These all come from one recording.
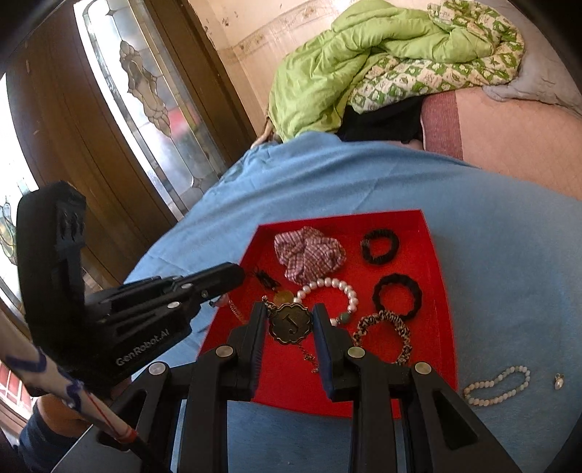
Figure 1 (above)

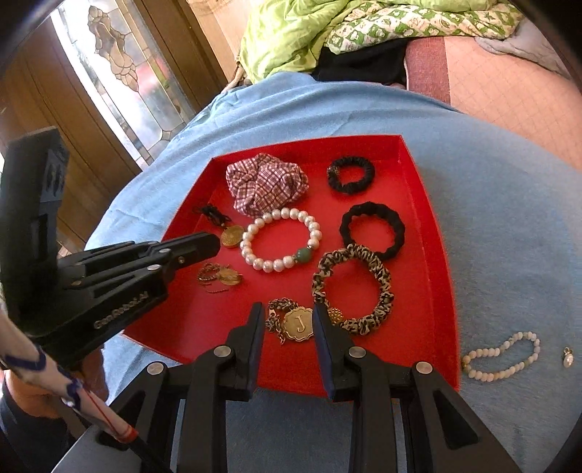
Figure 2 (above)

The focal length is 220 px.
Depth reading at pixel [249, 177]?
21.0 cm
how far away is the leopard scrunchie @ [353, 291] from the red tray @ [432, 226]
7.4 cm
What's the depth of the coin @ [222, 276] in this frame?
18.4 cm
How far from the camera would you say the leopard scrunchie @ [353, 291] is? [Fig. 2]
15.0 cm
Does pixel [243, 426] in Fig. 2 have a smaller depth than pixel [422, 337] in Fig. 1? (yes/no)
yes
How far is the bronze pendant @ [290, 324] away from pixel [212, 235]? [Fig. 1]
34.0 cm
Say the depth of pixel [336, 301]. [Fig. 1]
23.4 cm
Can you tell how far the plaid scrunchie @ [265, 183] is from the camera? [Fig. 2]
20.5 cm
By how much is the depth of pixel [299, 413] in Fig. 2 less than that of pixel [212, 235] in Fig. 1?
30.4 cm
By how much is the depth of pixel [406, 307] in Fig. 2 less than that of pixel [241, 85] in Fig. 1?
76.2 cm
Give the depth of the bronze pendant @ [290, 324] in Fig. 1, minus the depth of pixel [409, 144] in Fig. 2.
-11.7 cm
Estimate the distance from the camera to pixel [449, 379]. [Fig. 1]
11.8 cm
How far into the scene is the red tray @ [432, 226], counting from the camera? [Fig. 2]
13.2 cm
